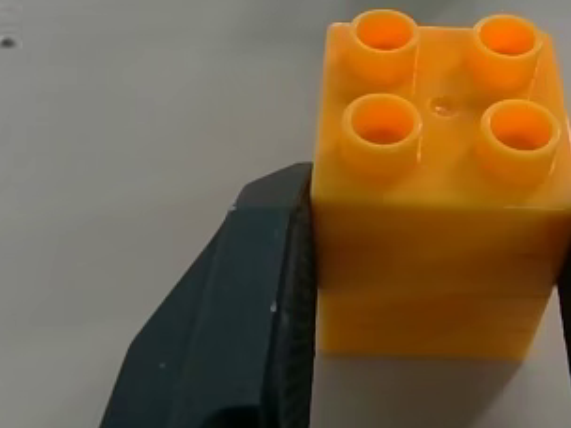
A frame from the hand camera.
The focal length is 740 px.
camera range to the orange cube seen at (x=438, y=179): 84 mm
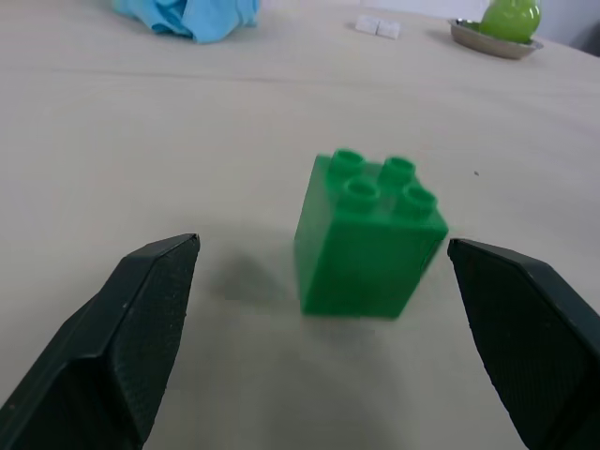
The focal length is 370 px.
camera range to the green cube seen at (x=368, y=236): 96 mm
